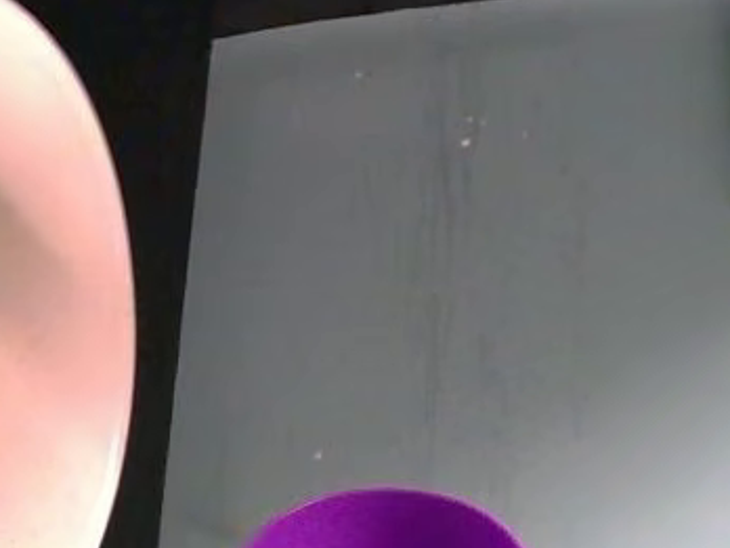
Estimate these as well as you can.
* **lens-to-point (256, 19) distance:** 32.1 inches
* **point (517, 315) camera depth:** 30.9 inches
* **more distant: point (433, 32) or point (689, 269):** point (433, 32)
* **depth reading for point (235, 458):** 30.0 inches
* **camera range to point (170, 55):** 18.8 inches
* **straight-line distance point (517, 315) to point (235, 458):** 11.6 inches
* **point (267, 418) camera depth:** 30.4 inches
